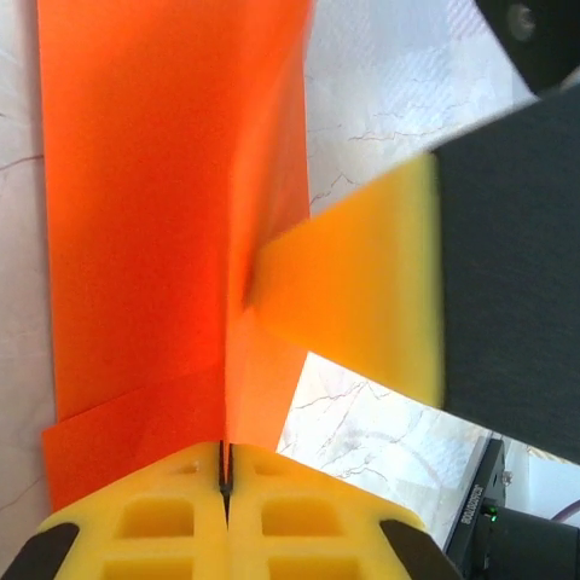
> Work out how much the end effector should move sideways and vertically to point at the orange sheet at <174, 102>. Answer in inches.
Left: 0.4 inches; up: 2.5 inches
> tcp to the orange sheet at <174, 102> along the approach axis, how far
Answer in inches.
1.7 inches
